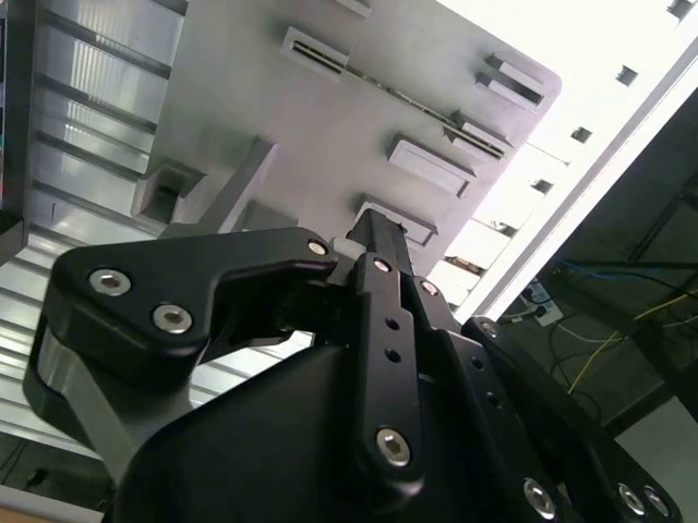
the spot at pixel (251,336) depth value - 10.9 centimetres
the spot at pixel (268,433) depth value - 6.7 centimetres
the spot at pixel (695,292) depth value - 126.7 centimetres
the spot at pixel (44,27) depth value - 25.4 centimetres
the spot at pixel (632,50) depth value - 25.2 centimetres
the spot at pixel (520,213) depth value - 31.1 centimetres
